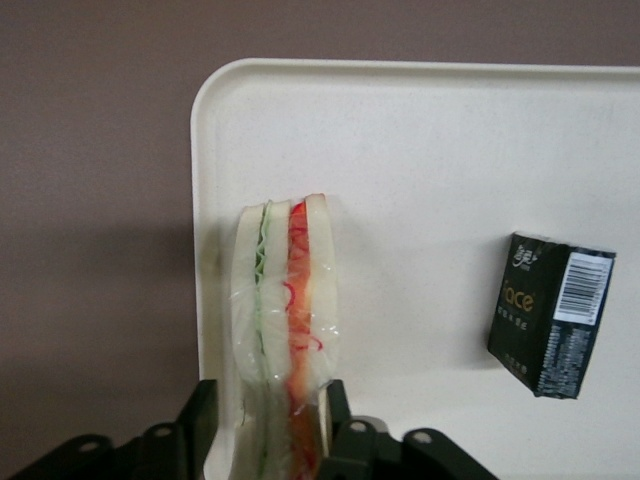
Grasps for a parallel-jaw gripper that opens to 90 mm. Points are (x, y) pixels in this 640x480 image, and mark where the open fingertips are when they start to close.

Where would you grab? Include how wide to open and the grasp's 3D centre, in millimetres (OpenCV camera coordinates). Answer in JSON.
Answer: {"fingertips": [[511, 383], [552, 226]], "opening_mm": 87, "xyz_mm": [110, 33, 203]}

